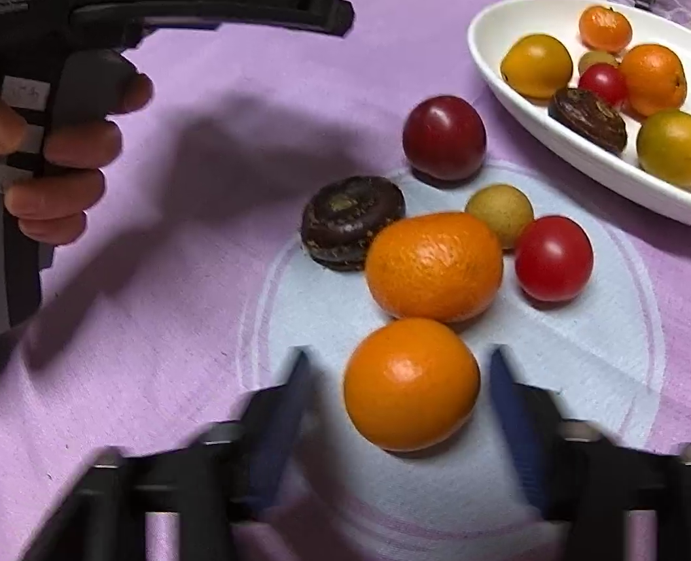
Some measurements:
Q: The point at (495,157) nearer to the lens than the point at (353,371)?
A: no
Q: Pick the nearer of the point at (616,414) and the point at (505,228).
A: point at (616,414)
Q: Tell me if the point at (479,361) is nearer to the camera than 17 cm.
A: yes
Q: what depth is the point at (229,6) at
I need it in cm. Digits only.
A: 9.3
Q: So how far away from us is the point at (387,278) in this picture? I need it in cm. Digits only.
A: 12.0
